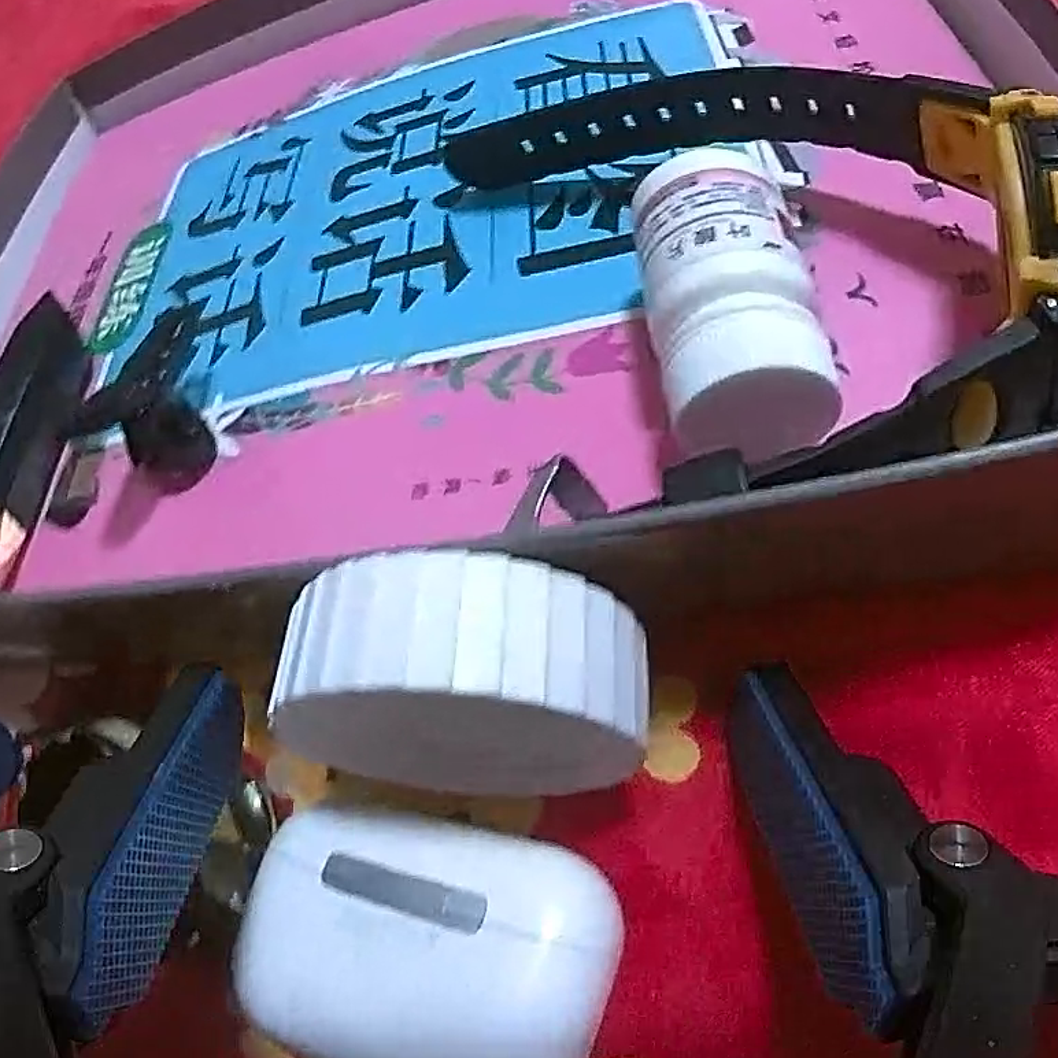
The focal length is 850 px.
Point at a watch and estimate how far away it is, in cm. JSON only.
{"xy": [1029, 154], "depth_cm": 8.9}
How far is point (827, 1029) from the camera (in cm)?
8.7
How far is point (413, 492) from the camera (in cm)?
14.8
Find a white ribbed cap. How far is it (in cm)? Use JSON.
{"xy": [458, 673], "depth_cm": 8.9}
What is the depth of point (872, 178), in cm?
14.8
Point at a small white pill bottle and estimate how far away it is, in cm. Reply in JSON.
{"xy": [748, 363], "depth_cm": 10.8}
